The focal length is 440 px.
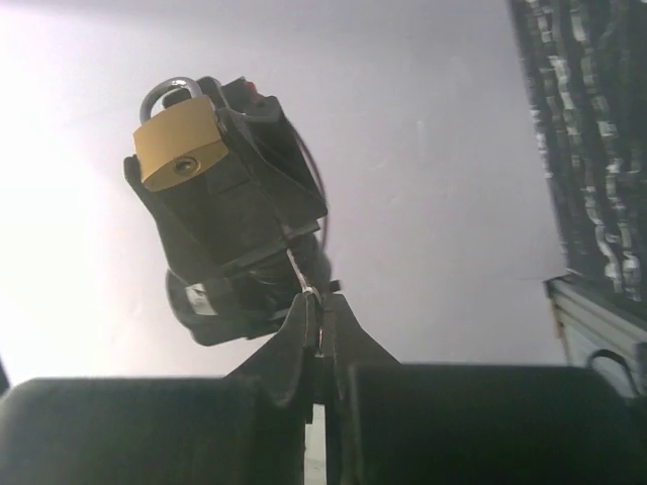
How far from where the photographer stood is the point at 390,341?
2.319ft

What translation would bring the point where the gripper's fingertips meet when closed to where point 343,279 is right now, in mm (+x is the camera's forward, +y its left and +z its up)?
(546, -37, -39)

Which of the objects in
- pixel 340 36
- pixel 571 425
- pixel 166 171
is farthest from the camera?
pixel 340 36

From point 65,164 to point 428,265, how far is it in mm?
597

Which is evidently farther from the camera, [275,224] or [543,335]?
[543,335]

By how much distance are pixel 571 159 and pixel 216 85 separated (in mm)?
413

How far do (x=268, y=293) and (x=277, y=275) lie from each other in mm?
37

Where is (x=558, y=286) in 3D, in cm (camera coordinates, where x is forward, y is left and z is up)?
(65.7, -35.7, -6.7)

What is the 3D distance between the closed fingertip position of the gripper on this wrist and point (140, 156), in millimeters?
92

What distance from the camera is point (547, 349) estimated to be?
0.69 metres

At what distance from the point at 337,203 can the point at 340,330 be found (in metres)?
0.58

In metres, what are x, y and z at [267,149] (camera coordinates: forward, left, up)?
(0.237, 0.030, 0.050)

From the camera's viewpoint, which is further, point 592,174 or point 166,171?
point 592,174

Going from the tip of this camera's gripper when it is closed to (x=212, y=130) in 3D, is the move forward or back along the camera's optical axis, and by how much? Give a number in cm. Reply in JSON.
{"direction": "forward", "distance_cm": 2.3}

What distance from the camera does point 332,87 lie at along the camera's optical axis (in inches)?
25.60

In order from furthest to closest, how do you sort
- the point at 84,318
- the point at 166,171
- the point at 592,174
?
the point at 84,318 > the point at 592,174 > the point at 166,171

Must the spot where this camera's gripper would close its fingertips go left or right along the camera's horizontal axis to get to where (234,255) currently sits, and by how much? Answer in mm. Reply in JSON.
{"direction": "left", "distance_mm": 41}

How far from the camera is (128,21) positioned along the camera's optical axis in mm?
656

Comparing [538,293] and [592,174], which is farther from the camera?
[538,293]

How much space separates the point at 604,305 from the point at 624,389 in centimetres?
10.7

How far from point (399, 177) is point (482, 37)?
227 mm

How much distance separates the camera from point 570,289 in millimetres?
612

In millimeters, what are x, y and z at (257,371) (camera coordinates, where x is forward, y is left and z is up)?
(81, 12, -24)

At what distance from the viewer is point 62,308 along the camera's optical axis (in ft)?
2.42

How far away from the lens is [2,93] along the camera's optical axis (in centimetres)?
69.0

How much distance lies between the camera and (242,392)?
0.04 meters

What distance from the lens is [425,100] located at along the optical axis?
2.109 ft
